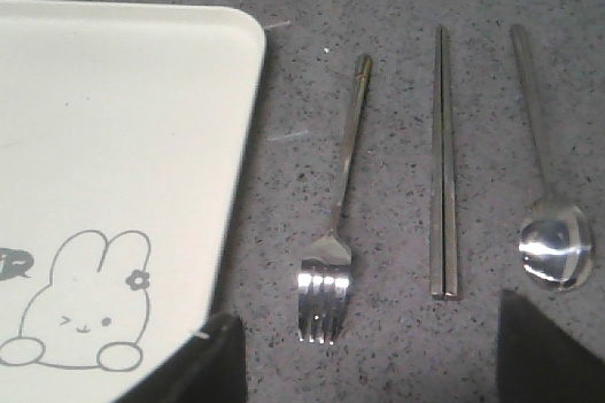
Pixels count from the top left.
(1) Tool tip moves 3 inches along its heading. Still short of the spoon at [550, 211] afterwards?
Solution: Yes.
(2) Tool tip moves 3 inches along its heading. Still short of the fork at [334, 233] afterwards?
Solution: Yes.
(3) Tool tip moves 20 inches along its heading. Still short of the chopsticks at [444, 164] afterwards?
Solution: No.
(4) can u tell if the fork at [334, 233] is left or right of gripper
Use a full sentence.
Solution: Relative to the end effector, the fork at [334, 233] falls on the left.
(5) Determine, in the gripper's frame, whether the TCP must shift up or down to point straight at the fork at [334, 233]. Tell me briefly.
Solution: It's down in the gripper's frame.
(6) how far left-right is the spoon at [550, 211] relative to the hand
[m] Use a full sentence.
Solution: Lining my fingers up with the spoon at [550, 211] takes a sideways move of 0.093 metres right.
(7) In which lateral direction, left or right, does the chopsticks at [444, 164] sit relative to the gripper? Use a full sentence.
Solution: To center on the chopsticks at [444, 164], the arm must translate right.
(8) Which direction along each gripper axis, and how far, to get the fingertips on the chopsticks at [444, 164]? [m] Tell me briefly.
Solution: Move 0.041 metres right, 0.022 metres down and 0.202 metres forward.
